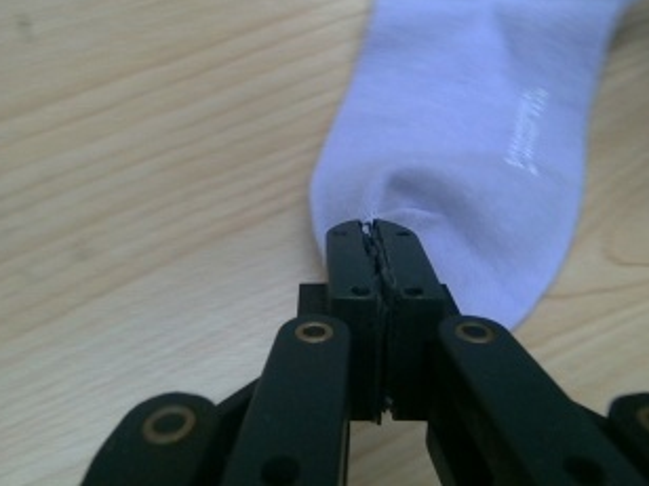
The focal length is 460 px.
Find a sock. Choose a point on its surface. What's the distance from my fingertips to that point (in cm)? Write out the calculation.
Where the fingertips would meet: pixel (359, 264), depth ~ 11.4 cm
Sock: pixel (464, 139), depth ~ 13.2 cm
Ahead = object depth - fingertip depth = 13.2 - 11.4 = 1.8 cm
Right of the fingertips ~ 3.2 cm
Down from the fingertips ~ -3.5 cm
Distance = sqrt(ahead**2 + right**2 + down**2) = sqrt(1.8**2 + 3.2**2 + (-3.5)**2) = 5.1 cm
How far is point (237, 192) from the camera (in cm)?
14.6
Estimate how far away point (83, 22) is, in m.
0.173
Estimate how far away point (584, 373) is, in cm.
12.5
